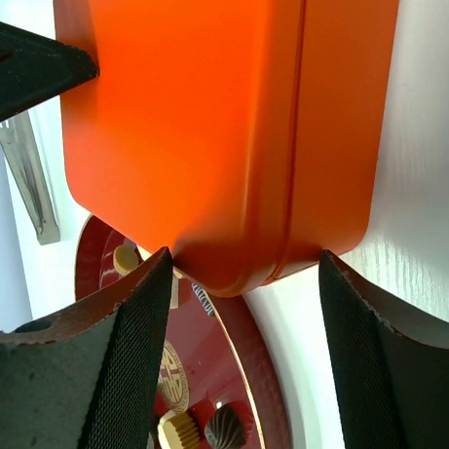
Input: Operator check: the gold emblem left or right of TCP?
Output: left
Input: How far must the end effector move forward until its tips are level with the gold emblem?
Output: 1.6 cm
